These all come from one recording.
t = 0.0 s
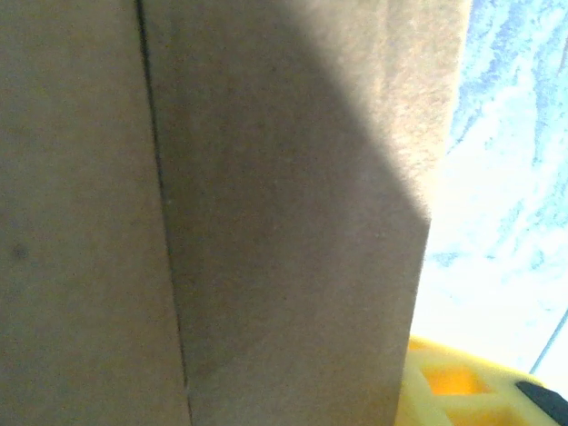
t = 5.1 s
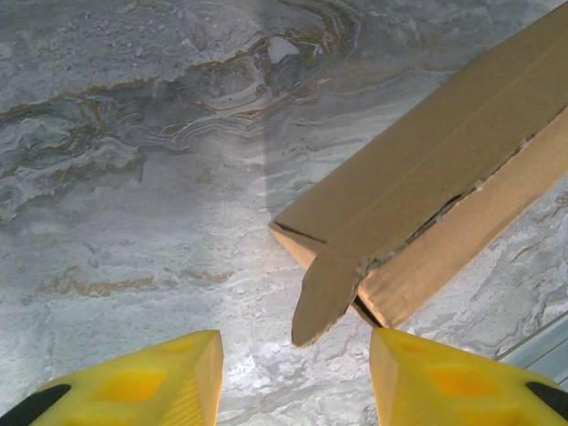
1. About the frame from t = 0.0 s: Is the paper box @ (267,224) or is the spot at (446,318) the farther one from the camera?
the spot at (446,318)
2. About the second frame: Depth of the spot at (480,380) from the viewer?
6.6 cm
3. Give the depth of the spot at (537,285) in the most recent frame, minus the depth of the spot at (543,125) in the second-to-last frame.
11.5 cm
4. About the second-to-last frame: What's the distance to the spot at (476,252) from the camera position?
19.5 cm
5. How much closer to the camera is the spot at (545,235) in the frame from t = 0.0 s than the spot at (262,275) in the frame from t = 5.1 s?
6.7 cm
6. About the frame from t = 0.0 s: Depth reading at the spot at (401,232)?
5.6 cm
